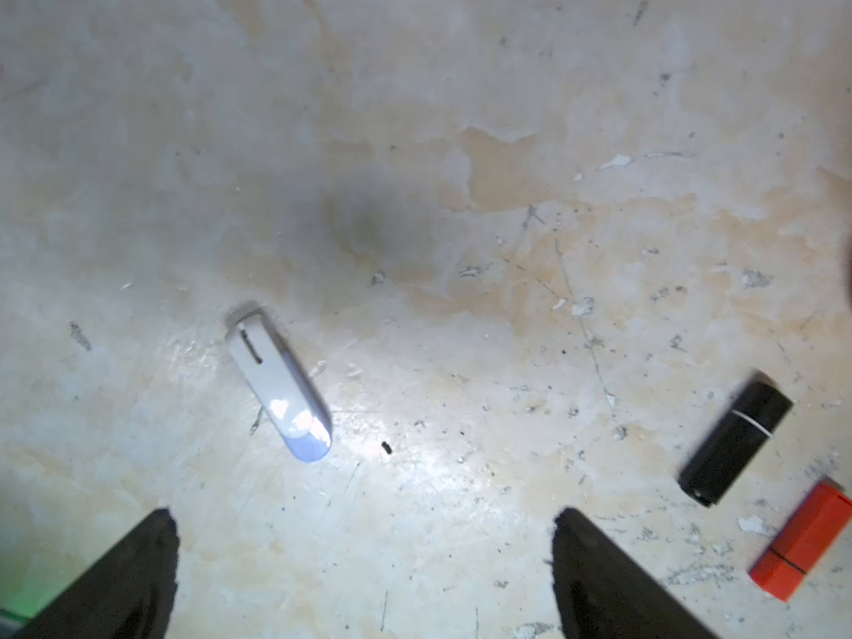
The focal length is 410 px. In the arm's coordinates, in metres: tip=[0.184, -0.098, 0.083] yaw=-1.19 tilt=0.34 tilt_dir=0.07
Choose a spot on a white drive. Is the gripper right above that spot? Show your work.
White drive: at (279, 381)
Going straight down, the gripper lands at: (359, 397)
Offset right in the picture ≈ -0.030 m
Offset up in the picture ≈ 0.011 m
Picture right, in the arm's axes = (cos(yaw), sin(yaw)) = (cos(-1.19), sin(-1.19)) = (0.372, -0.928)
Picture up, in the arm's axes = (-sin(yaw), cos(yaw)) = (0.928, 0.372)
Move = offset right × picture right + offset up × picture up = -0.030 × (0.372, -0.928) + 0.011 × (0.928, 0.372) = (-0.001, 0.032) m
Goal = tip + move = (0.184, -0.098) + (-0.001, 0.032) = (0.183, -0.066) m
Length of the move = √((-0.001)² + 0.032²) = 0.032 m
Lined up (within 0.02 m)? 0.032 ≥ 0.02, so no
